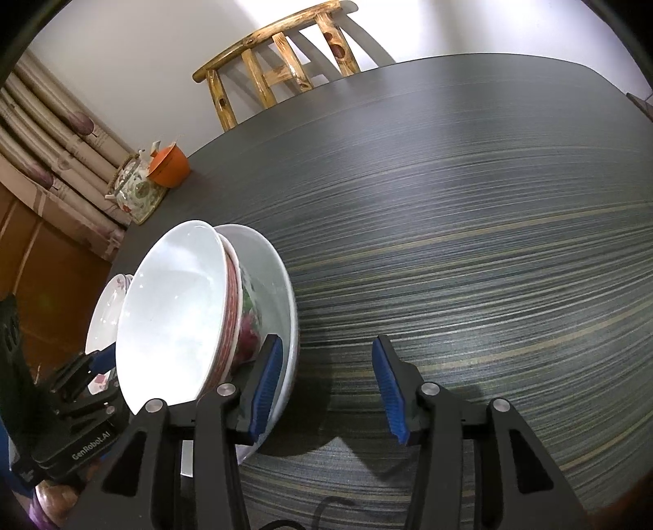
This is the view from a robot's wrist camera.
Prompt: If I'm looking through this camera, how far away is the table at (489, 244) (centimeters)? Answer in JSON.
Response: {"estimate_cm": 13.4}

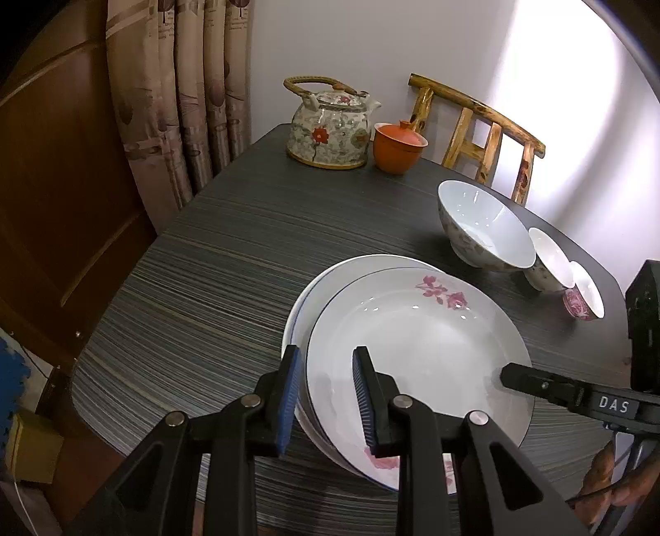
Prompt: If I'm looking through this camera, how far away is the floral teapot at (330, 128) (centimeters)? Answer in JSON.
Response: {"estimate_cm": 31.0}

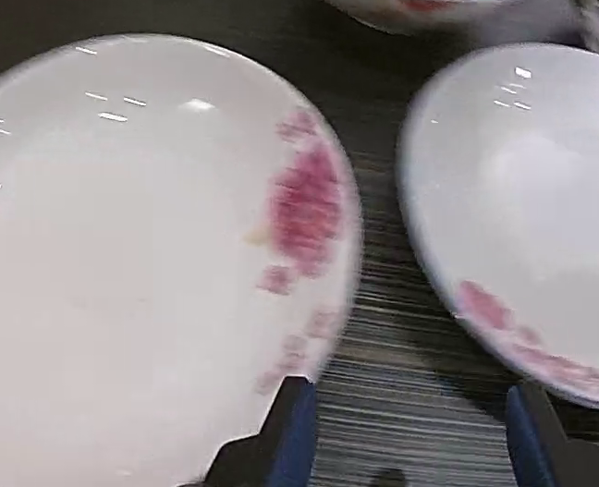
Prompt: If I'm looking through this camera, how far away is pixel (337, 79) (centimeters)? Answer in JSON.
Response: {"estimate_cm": 26.4}

